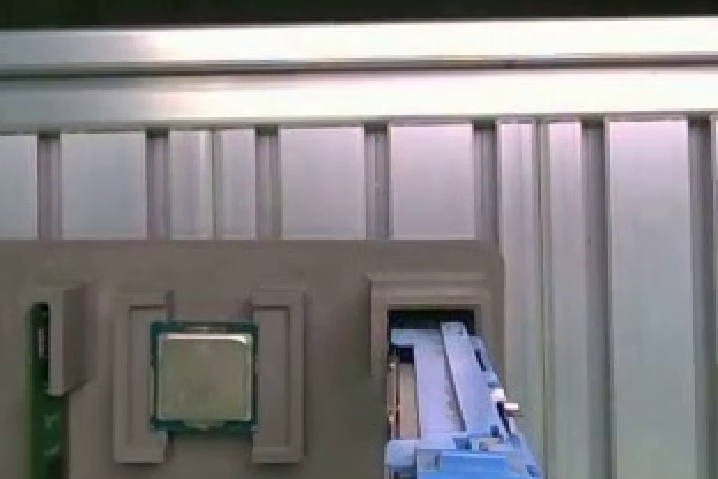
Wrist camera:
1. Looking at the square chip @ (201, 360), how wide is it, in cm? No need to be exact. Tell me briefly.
The width across the square chip @ (201, 360) works out to 3 centimeters.
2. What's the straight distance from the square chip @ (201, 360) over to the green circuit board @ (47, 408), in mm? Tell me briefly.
The distance separating the square chip @ (201, 360) and the green circuit board @ (47, 408) is roughly 53 millimeters.
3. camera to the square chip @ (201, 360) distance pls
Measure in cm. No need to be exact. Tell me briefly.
From the lens, the square chip @ (201, 360) is about 31 centimeters away.
